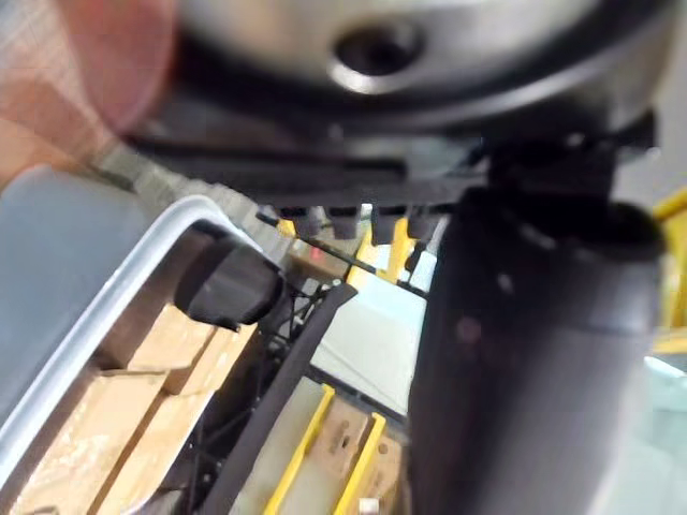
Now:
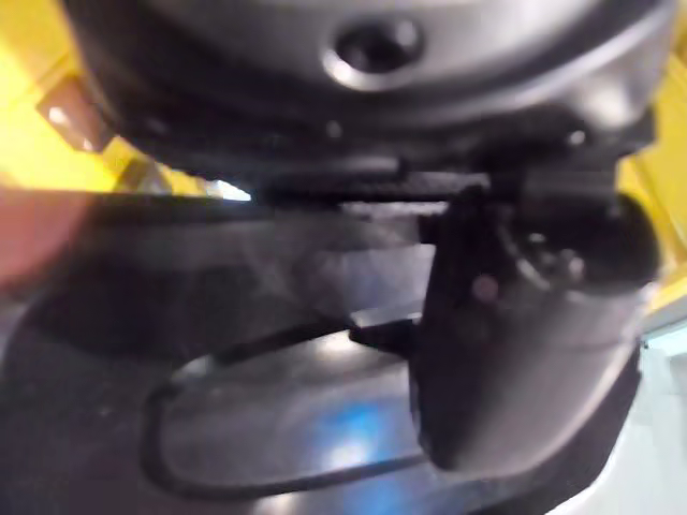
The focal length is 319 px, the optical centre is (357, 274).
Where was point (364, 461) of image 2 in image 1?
[381, 312]
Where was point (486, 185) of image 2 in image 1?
on the gripper
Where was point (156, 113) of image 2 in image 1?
on the gripper
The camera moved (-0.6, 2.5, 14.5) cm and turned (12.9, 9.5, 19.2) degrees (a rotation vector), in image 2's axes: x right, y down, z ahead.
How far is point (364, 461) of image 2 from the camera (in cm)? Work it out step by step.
Match in image 1: (381, 312)
Lens distortion: small
Without the rotation = (381, 312) rotated by (-12.9, -9.5, -19.2) degrees = (353, 385)
Parallax in y = 385 - 461 = -76 px
Pixels from centre = 385 - 274 = 111 px
Depth = (focal length * move down - pixels from centre * move ahead) / parallax = (319 * 2.5 - 111 * 14.5) / (-76) = (797.5 - 1609.5) / (-76) = -812 / (-76) = 10.7 cm
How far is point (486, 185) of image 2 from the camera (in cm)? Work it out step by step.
Match in image 1: it moves with the camera, so can't triangulate
Depth ≈ 5.5 cm
